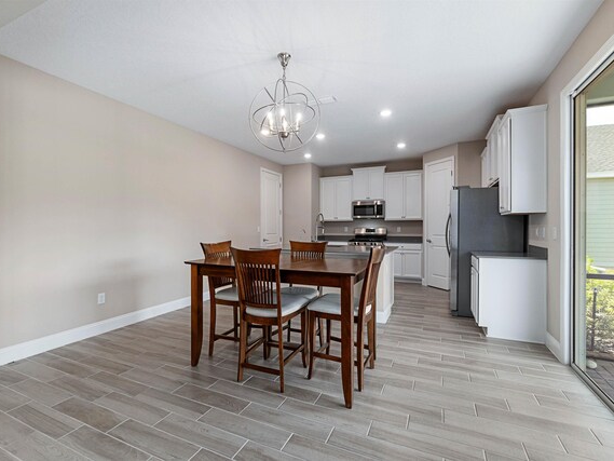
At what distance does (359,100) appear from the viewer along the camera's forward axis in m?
3.59

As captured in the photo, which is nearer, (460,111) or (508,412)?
(508,412)

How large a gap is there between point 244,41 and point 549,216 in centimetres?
316

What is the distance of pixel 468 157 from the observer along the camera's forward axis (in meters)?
5.29

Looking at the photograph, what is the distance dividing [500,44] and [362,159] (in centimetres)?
416

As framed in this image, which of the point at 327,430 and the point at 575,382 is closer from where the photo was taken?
the point at 327,430

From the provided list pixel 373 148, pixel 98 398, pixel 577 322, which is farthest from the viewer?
pixel 373 148

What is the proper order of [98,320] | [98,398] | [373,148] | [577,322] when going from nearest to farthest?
[98,398] < [577,322] < [98,320] < [373,148]

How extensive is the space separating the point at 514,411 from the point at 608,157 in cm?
182

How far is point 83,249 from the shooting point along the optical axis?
3218mm

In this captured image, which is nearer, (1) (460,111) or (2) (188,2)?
(2) (188,2)

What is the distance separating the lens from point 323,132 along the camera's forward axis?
4757mm

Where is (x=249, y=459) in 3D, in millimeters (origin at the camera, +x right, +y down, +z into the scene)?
(-289, 1154, 1553)

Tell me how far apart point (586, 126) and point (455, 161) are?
3.00 meters

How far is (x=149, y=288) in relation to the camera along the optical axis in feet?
13.0

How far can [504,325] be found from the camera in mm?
3240

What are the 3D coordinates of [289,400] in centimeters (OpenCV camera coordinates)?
(-12, 115, 210)

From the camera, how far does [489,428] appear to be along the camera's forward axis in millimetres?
1801

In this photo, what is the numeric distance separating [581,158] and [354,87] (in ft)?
6.81

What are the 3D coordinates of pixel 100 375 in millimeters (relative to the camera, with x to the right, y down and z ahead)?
(-1637, 1147, 2429)

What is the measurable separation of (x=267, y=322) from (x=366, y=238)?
5.04m

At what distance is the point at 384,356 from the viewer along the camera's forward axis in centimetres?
278

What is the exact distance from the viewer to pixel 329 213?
24.0 feet
